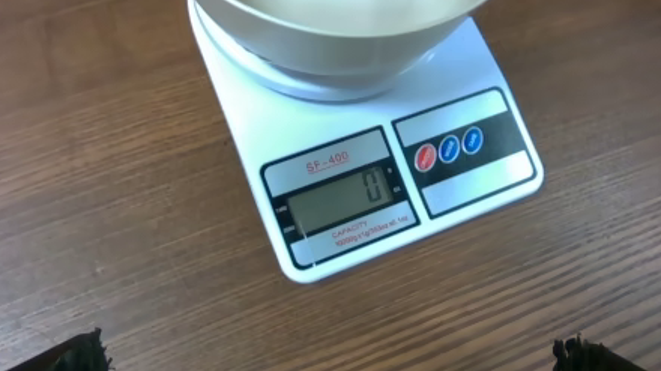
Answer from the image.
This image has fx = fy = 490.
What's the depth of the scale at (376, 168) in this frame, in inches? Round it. The scale at (376, 168) has a depth from the camera of 10 inches.
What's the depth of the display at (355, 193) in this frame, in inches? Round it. The display at (355, 193) has a depth from the camera of 10 inches.
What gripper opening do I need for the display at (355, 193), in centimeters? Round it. Edge to edge, the display at (355, 193) spans 2 centimeters.
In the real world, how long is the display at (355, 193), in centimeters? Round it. A ruler laid along the display at (355, 193) would read about 5 centimeters.
